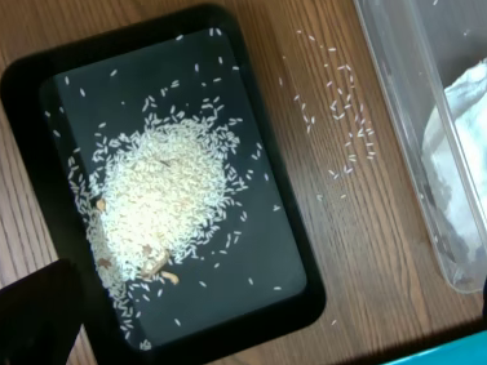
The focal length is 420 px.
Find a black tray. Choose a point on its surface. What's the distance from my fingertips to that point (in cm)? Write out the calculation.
Where the fingertips would meet: pixel (283, 284), depth ≈ 9.5 cm
Black tray: pixel (235, 314), depth ≈ 36.9 cm
Forward = object depth - fingertip depth = 36.9 - 9.5 = 27.4 cm
Right of the fingertips ≈ -4.5 cm
Down from the fingertips ≈ 12.4 cm
Total distance = √(forward² + right² + down²) = √(27.4² + (-4.5)² + 12.4²) = 30.4 cm
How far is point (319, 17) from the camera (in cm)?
37.3
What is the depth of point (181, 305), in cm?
36.4
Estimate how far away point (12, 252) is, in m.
0.35
